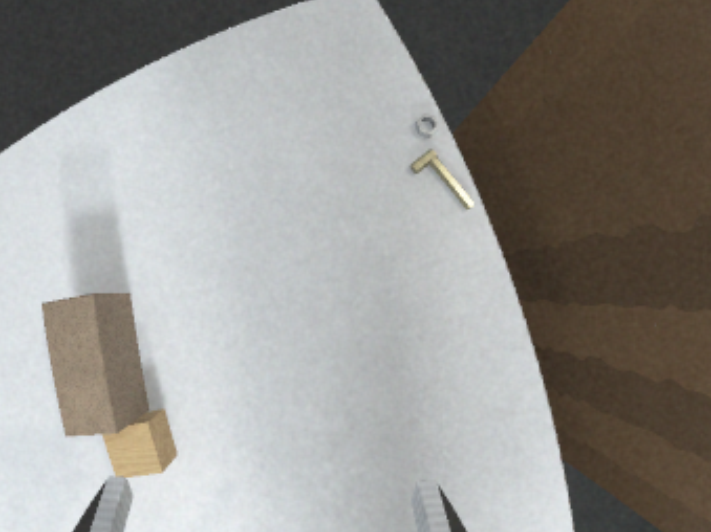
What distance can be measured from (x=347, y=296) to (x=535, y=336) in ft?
2.349

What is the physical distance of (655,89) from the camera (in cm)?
36.4

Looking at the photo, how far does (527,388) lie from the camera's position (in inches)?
10.62

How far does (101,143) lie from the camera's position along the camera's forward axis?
254 millimetres

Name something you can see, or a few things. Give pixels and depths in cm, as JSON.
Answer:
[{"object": "nut", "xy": [426, 133], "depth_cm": 26.6}, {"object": "hex key", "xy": [443, 174], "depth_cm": 26.6}, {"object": "box", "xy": [95, 363], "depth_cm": 19.7}, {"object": "block", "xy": [141, 447], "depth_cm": 21.6}]

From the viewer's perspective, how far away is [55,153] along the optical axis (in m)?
0.251

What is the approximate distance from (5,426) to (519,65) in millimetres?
702

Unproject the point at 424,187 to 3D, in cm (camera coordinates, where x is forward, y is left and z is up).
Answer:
(27.1, -4.2, 4.8)

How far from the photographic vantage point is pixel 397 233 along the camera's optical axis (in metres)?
0.267

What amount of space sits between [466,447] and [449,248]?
123 millimetres

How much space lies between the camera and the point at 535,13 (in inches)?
46.57

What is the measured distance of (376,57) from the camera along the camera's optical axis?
10.76 inches

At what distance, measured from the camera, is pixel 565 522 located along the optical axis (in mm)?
268

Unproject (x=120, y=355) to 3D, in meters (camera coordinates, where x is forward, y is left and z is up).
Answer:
(0.220, 0.128, -0.046)
